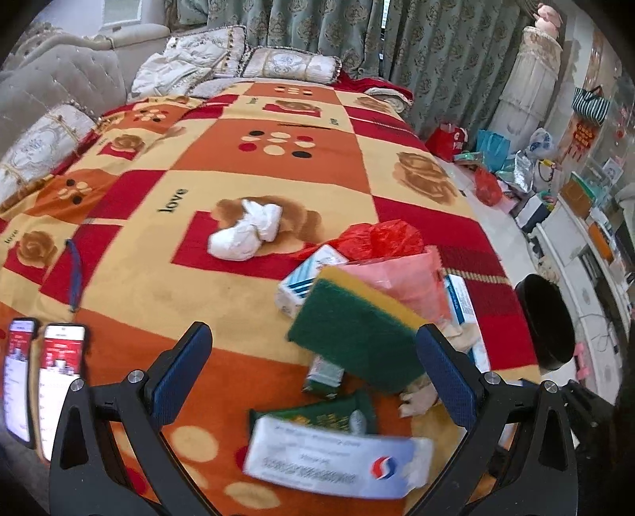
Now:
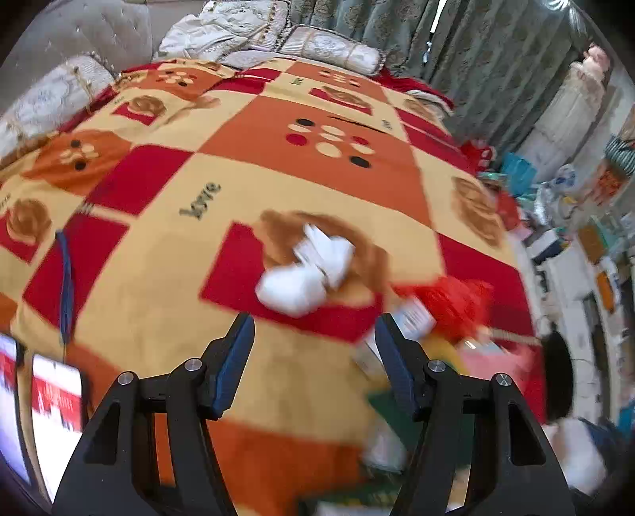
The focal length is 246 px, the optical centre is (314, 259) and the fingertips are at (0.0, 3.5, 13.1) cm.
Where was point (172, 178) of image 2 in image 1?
[151, 190]
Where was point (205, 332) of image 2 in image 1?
[176, 285]
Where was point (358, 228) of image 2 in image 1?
[294, 200]
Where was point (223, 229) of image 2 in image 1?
[189, 217]
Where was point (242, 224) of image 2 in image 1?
[203, 212]
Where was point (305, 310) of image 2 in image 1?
[243, 257]
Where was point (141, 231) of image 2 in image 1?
[131, 227]
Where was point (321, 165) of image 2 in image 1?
[267, 162]
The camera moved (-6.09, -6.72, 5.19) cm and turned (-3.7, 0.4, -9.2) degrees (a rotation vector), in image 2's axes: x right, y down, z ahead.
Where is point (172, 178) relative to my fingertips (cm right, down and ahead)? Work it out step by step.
In image 1: (151, 190)
Lens distortion: too large to triangulate
Depth by eye ≈ 23.7 cm
Right of the camera ≈ -16.4 cm
Down from the camera ≈ -9.3 cm
From the fingertips = (right, down, depth) - fingertips = (-16.4, -9.3, 23.7) - (0.0, 3.5, 13.1) = (-16.4, -12.8, 10.6) cm
Between the fingers? no
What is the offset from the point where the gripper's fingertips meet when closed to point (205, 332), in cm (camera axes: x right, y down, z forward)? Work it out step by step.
In image 1: (176, 285)
Lens distortion: too large to triangulate
Depth by eye ≈ 16.4 cm
Right of the camera ≈ -8.1 cm
Down from the camera ≈ 5.4 cm
From the fingertips = (right, down, depth) - fingertips = (-8.1, 5.4, 16.4) - (0.0, 3.5, 13.1) = (-8.1, 1.9, 3.3) cm
Between the fingers? no
